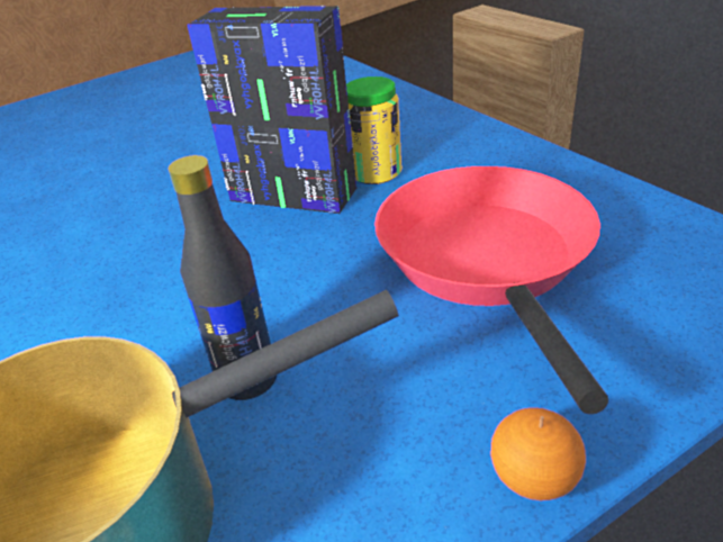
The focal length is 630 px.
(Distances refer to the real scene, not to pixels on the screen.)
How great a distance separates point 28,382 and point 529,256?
1.696ft

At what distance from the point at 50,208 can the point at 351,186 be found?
1.487 feet

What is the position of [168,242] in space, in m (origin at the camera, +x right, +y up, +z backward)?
(-0.253, 0.038, -0.806)

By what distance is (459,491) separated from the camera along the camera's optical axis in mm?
491

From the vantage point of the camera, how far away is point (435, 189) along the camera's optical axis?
796mm

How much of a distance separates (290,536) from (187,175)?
280 mm

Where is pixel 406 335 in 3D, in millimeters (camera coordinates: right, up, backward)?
(45, -65, -633)

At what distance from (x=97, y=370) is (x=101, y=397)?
32 mm

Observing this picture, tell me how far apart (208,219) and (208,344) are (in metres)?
0.12

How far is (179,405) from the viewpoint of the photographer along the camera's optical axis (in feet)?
1.41

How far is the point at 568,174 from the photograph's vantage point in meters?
0.85

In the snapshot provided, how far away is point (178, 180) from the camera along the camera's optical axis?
0.46 metres

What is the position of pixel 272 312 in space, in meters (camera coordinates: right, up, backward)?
(-0.097, -0.045, -0.678)

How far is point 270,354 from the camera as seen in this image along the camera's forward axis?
1.461 feet

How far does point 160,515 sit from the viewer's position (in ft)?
1.30

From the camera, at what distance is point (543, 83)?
82.10 inches

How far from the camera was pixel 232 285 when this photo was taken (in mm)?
504

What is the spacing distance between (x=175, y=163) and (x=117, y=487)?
0.891ft
